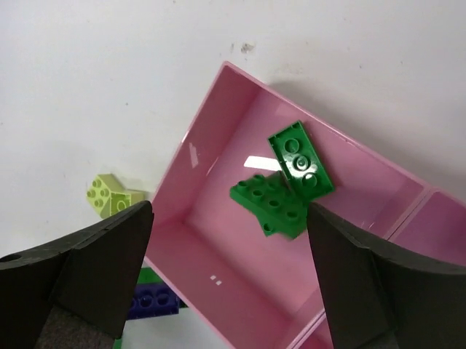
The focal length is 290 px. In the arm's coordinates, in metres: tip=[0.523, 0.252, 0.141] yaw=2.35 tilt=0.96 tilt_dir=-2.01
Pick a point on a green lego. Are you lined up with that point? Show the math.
Green lego: at (304, 172)
Spot straight below the gripper: (279, 197)
Error right in the picture ≈ 0.015 m
Error up in the picture ≈ 0.020 m
Picture right, in the arm's axes = (cos(yaw), sin(yaw)) = (cos(2.35), sin(2.35)) = (-0.703, 0.711)
Picture up, in the arm's axes = (-sin(yaw), cos(yaw)) = (-0.711, -0.703)
Move = error right × picture right + error up × picture up = 0.015 × (-0.703, 0.711) + 0.020 × (-0.711, -0.703) = (-0.025, -0.003) m
Target = tip + move = (0.523, 0.252) + (-0.025, -0.003) = (0.498, 0.249) m
Distance to move = √((-0.025)² + (-0.003)²) = 0.025 m
Lined up (within 0.02 m)? 0.025 ≥ 0.02, so no
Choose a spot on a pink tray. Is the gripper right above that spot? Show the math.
Pink tray: at (251, 283)
Spot straight below the gripper: (279, 197)
Error right in the picture ≈ -0.037 m
Error up in the picture ≈ -0.086 m
Picture right, in the arm's axes = (cos(yaw), sin(yaw)) = (cos(2.35), sin(2.35)) = (-0.703, 0.711)
Picture up, in the arm's axes = (-sin(yaw), cos(yaw)) = (-0.711, -0.703)
Move = error right × picture right + error up × picture up = -0.037 × (-0.703, 0.711) + (-0.086) × (-0.711, -0.703) = (0.087, 0.034) m
Target = tip + move = (0.523, 0.252) + (0.087, 0.034) = (0.610, 0.286) m
Distance to move = √(0.087² + 0.034²) = 0.093 m
Lined up (within 0.02 m)? 0.093 ≥ 0.02, so no
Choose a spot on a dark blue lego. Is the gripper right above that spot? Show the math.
Dark blue lego: at (154, 299)
Spot straight below the gripper: (279, 197)
Error right in the picture ≈ -0.125 m
Error up in the picture ≈ -0.105 m
Picture right, in the arm's axes = (cos(yaw), sin(yaw)) = (cos(2.35), sin(2.35)) = (-0.703, 0.711)
Picture up, in the arm's axes = (-sin(yaw), cos(yaw)) = (-0.711, -0.703)
Move = error right × picture right + error up × picture up = -0.125 × (-0.703, 0.711) + (-0.105) × (-0.711, -0.703) = (0.163, -0.015) m
Target = tip + move = (0.523, 0.252) + (0.163, -0.015) = (0.686, 0.237) m
Distance to move = √(0.163² + (-0.015)²) = 0.164 m
Lined up (within 0.02 m)? 0.164 ≥ 0.02, so no
